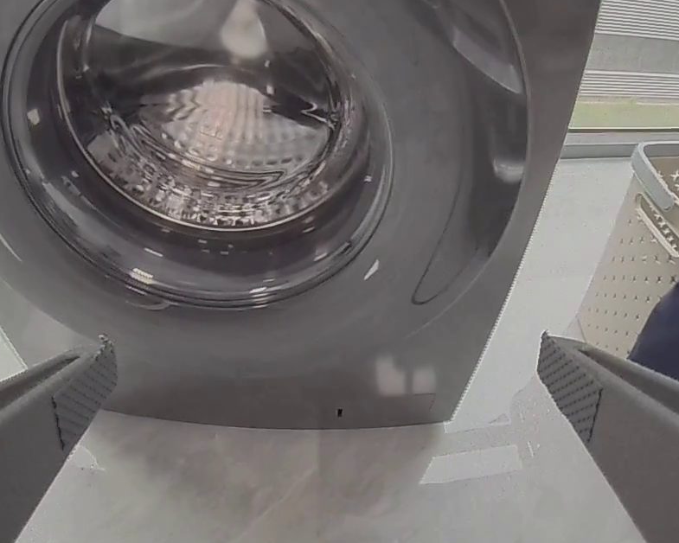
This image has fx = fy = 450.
> Can you tell how far the surface at (622, 11) is from the camera?
Close to 38.4 inches.
> I want to know how far the surface at (520, 388) is from the camera.
Depth: 28.6 inches.
> How far is the surface at (433, 276) away from the surface at (10, 188)?
approx 15.0 inches
> Which is more close to camera, the surface at (81, 249) or the surface at (459, 522)?
That would be the surface at (81, 249).
> Is the surface at (10, 188) or the surface at (0, 6) the nearer one?
The surface at (0, 6) is in front.
